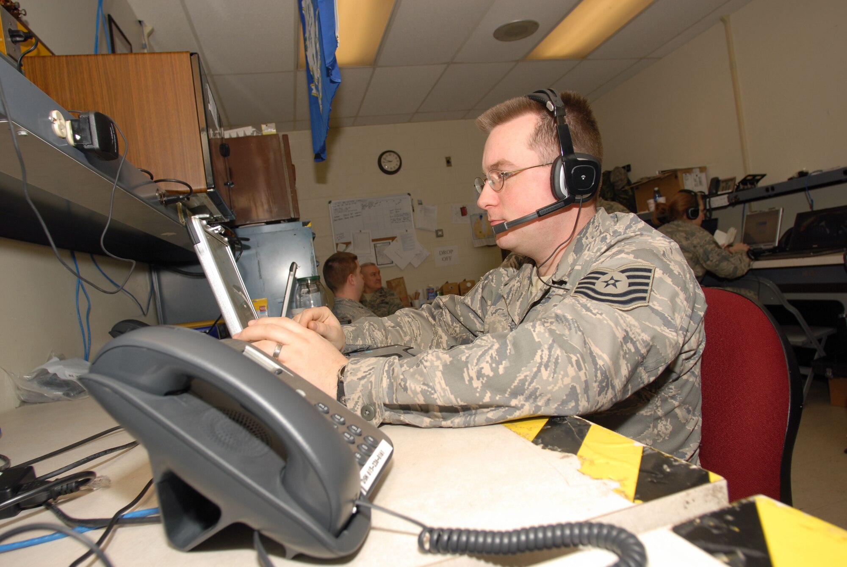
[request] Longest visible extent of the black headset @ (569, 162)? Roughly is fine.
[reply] 19 centimeters.
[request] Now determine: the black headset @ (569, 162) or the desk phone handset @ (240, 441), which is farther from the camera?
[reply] The black headset.
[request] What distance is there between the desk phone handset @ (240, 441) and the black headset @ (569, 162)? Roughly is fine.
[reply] 64 centimeters.
